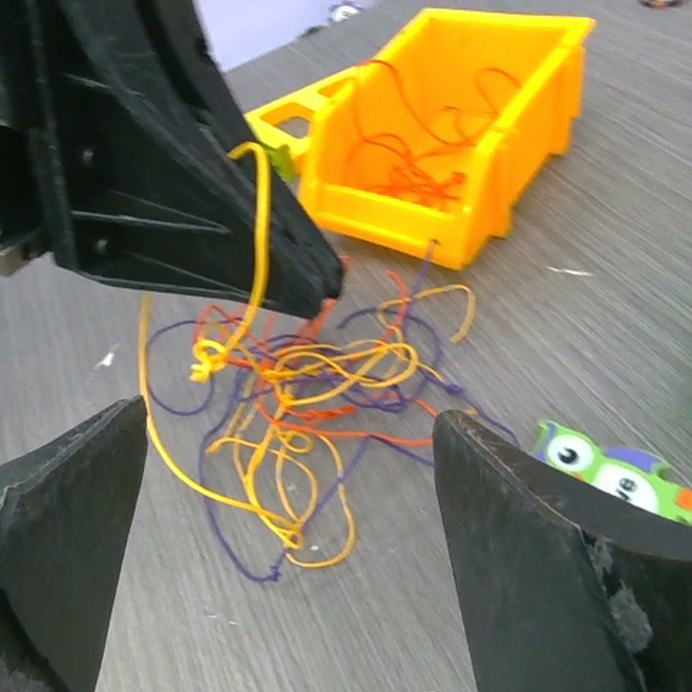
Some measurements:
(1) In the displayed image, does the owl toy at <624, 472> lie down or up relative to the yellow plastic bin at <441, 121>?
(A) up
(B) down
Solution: B
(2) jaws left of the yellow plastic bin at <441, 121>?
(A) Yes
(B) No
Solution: A
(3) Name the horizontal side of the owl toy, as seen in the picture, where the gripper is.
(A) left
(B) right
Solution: A
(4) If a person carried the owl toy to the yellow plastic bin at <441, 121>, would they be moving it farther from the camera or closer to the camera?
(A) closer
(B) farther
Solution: B
